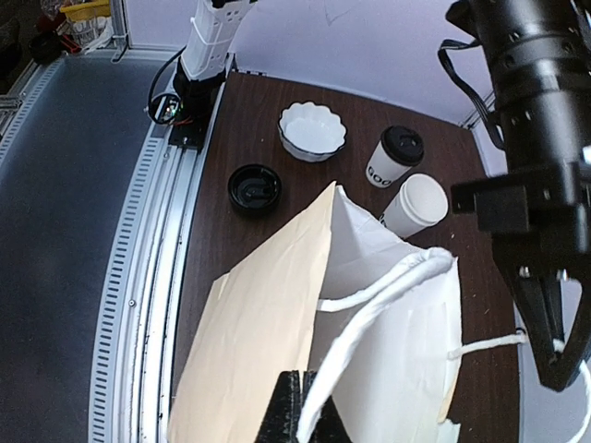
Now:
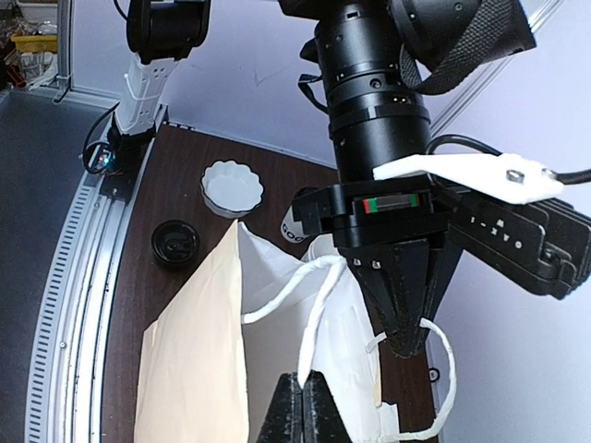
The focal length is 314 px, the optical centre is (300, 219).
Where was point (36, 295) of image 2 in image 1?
[103, 253]
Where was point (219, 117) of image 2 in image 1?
[291, 61]
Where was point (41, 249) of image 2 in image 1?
[107, 206]
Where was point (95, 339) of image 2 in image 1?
[167, 295]
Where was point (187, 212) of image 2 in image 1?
[265, 157]
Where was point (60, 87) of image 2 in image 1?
[118, 46]
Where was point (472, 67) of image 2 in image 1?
moved
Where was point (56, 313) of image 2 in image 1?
[125, 270]
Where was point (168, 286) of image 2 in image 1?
[247, 236]
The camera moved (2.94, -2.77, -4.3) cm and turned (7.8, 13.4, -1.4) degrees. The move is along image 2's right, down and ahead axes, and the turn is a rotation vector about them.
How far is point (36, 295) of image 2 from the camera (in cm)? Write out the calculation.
In image 1: (103, 253)
Lens distortion: too large to triangulate
Depth ~ 38.7 cm
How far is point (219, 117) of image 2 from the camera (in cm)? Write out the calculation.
In image 1: (291, 61)
Lens distortion: too large to triangulate
Depth ~ 79.7 cm
